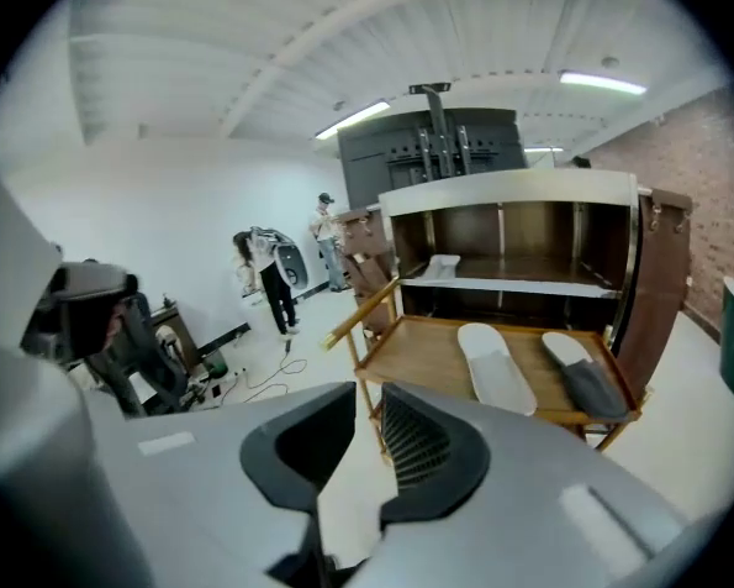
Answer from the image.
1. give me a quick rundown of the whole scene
A gripper with two black fingers faces a wooden tray cart holding slippers, with a dark-brown shelf unit right behind it. Two people stand near the white wall on the left, and there are cables on the floor. The room has a white ceiling with strip lights and a brick wall on the right.
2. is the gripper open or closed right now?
The gripper is open, with a gap between its two black fingers.
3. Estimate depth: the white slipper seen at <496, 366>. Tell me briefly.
0.34 m.
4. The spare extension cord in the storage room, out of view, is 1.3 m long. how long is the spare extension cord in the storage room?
The spare extension cord is 1.3 m long.
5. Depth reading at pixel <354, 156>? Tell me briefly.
1.05 m.
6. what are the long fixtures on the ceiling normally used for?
Lighting the room
